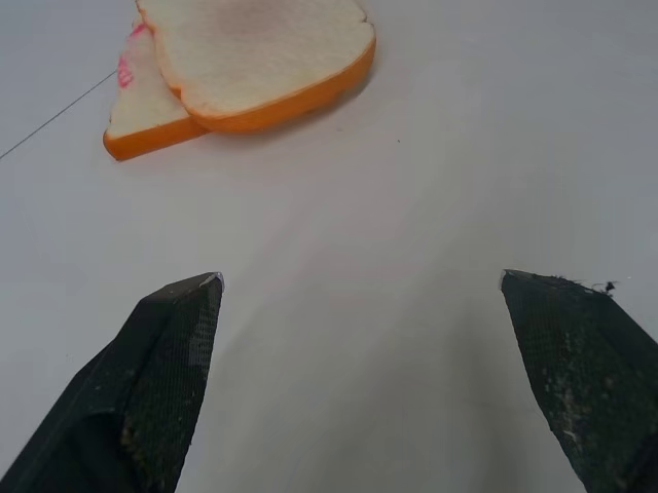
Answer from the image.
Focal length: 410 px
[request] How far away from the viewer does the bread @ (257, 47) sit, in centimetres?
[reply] 21.1 centimetres
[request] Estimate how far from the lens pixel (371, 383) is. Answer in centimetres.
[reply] 12.8 centimetres
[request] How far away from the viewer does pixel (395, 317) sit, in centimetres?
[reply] 13.9 centimetres
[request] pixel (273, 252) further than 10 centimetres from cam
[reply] Yes
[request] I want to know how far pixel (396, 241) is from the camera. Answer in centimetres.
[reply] 15.5 centimetres
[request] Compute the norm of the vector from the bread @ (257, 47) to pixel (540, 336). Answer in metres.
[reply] 0.196 metres
